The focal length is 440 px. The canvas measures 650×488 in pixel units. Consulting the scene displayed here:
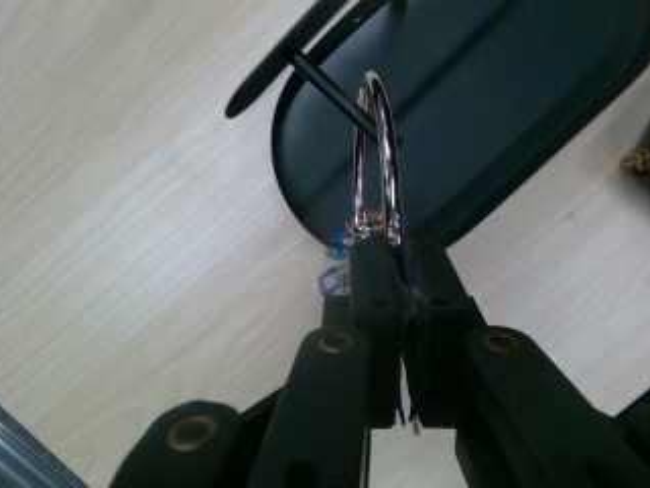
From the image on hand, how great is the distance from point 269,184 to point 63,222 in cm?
14.4

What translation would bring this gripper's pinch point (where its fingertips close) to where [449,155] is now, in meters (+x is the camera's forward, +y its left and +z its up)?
(0.190, -0.071, 0.069)

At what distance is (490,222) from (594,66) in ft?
0.420

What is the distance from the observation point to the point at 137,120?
0.304 m

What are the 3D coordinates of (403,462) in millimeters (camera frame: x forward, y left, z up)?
(339, -61, -170)

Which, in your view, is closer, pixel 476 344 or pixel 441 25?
pixel 476 344

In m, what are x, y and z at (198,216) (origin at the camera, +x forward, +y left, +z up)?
(0.313, 0.088, 0.019)

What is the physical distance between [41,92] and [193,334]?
192mm

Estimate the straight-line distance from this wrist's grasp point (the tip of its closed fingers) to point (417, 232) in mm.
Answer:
207

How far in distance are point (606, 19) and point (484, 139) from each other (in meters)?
0.115

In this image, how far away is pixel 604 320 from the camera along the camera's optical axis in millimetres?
320

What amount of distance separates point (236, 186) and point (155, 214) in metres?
0.060

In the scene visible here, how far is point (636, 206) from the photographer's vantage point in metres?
0.307

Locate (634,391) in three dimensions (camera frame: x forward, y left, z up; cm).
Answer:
(32.7, -24.2, -11.5)

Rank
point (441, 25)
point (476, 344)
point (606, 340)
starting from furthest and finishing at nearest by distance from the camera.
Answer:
point (606, 340) → point (441, 25) → point (476, 344)

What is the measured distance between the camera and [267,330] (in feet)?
1.064

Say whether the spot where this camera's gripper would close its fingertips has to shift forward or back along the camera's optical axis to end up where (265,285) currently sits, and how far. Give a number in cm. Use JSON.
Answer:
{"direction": "forward", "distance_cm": 20.7}

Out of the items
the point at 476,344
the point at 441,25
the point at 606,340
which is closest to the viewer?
the point at 476,344

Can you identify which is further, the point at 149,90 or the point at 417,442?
the point at 417,442

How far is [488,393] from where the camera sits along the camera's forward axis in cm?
6.2

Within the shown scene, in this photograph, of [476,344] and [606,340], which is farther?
[606,340]

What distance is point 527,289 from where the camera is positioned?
317 millimetres

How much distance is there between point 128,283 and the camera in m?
0.321

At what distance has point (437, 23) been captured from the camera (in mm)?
289

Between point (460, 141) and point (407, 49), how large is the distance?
0.071 metres

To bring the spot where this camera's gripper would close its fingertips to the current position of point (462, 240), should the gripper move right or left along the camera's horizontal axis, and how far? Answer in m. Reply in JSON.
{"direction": "right", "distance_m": 0.082}

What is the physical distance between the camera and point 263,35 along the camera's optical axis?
0.295 m
